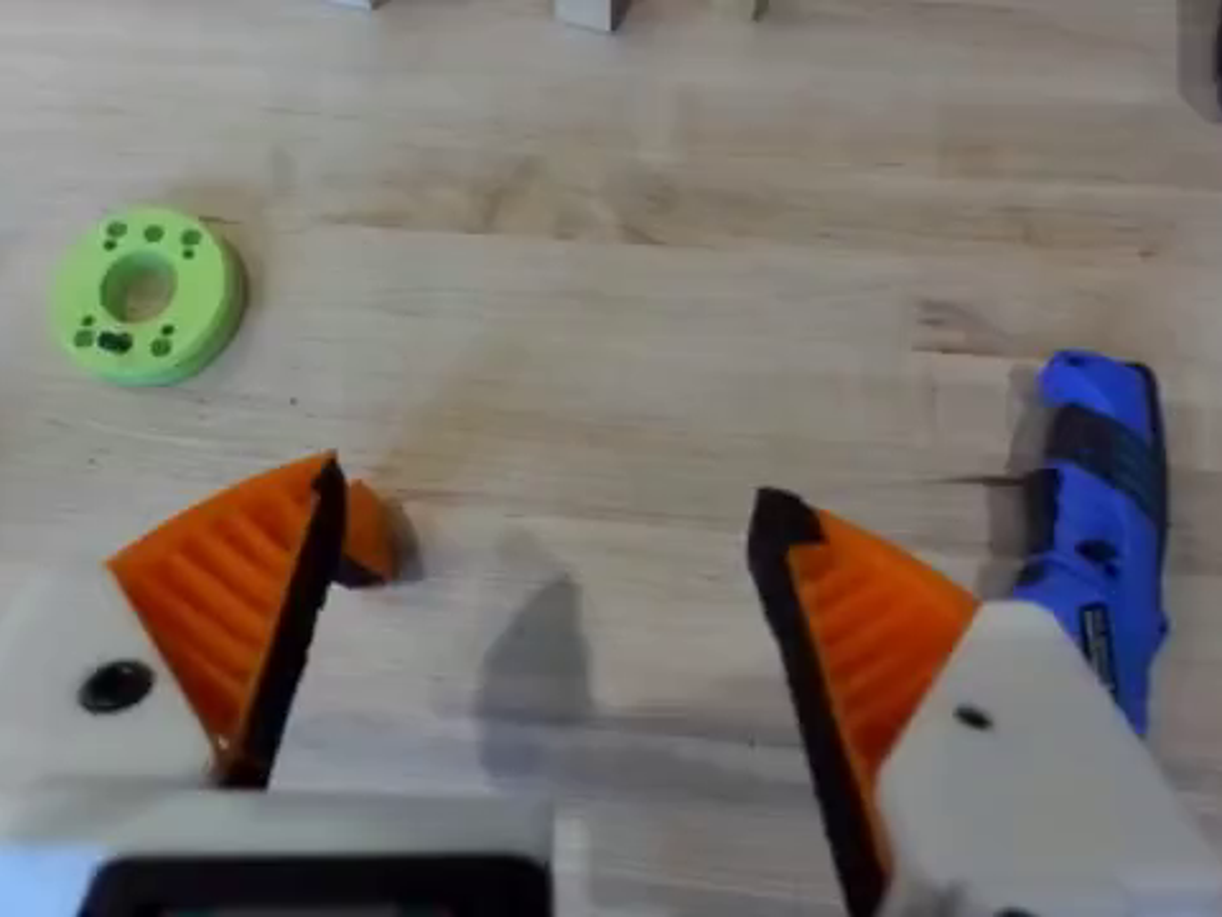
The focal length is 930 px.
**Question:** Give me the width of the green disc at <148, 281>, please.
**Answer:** Roughly 3.5 inches

